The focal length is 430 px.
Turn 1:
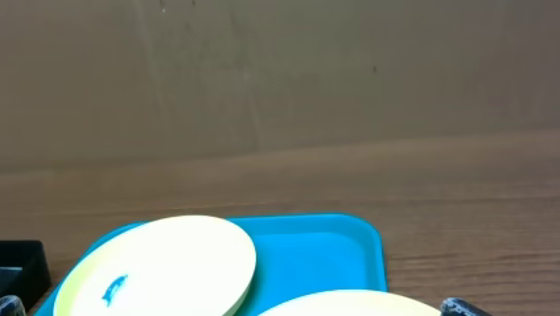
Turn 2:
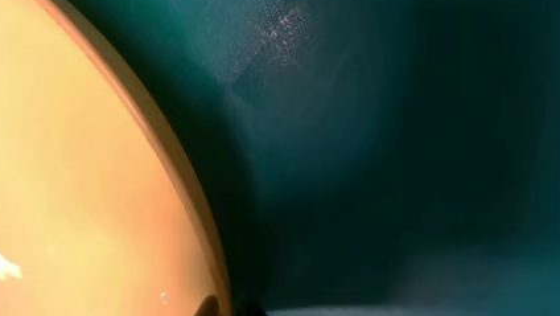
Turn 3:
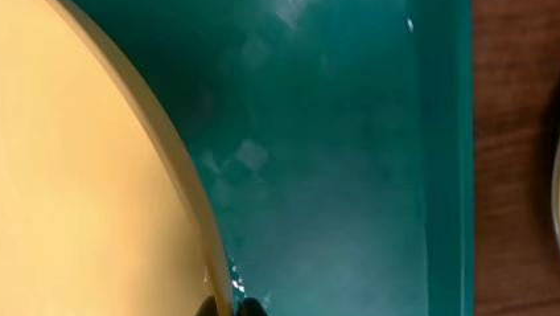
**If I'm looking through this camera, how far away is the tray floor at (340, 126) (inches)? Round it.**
8 inches

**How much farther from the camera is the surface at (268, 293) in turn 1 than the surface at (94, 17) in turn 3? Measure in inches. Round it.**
7 inches

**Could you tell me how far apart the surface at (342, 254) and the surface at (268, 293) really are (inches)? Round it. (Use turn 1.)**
3 inches

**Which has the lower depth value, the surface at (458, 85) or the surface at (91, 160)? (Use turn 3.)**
The surface at (91, 160)

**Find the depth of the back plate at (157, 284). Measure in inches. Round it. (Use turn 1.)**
15 inches

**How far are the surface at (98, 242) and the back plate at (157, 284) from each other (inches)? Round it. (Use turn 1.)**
4 inches

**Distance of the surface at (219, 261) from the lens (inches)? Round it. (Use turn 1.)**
16 inches

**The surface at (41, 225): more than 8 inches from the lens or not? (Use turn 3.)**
No

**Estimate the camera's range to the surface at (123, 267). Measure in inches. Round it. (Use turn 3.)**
5 inches

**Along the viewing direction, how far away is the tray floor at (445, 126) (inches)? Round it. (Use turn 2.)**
3 inches

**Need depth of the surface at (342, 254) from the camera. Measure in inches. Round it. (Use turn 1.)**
16 inches

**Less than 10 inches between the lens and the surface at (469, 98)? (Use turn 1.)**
No

